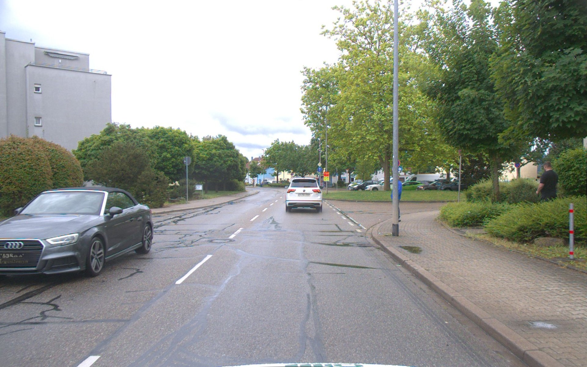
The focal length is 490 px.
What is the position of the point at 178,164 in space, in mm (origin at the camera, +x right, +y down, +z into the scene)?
(-10146, -1335, 41704)

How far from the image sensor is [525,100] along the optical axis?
408 inches

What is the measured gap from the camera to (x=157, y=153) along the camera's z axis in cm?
3357

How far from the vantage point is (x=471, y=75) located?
16515 millimetres

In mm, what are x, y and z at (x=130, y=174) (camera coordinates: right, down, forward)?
(-9372, -336, 27556)

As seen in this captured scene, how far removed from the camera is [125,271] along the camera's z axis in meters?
8.48

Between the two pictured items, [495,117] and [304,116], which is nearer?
[495,117]

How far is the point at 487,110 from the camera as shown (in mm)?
15710

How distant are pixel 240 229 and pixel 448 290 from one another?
9571mm

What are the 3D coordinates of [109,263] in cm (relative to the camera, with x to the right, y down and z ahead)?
(-328, 138, 859)

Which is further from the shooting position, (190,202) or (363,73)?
(363,73)

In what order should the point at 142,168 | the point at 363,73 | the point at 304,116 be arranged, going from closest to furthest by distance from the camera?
the point at 142,168 → the point at 363,73 → the point at 304,116

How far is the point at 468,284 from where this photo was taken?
6.95 meters

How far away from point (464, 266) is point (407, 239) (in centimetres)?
379

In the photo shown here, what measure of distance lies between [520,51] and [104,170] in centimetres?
2273

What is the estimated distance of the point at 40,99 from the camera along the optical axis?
42875 millimetres

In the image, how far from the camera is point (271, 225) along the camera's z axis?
54.6 feet

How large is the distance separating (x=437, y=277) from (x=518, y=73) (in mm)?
5060

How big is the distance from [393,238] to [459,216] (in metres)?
3.50

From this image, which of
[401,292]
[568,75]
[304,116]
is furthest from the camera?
[304,116]

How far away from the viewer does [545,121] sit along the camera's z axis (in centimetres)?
1029

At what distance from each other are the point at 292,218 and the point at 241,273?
11.5 metres

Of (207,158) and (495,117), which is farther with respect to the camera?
(207,158)
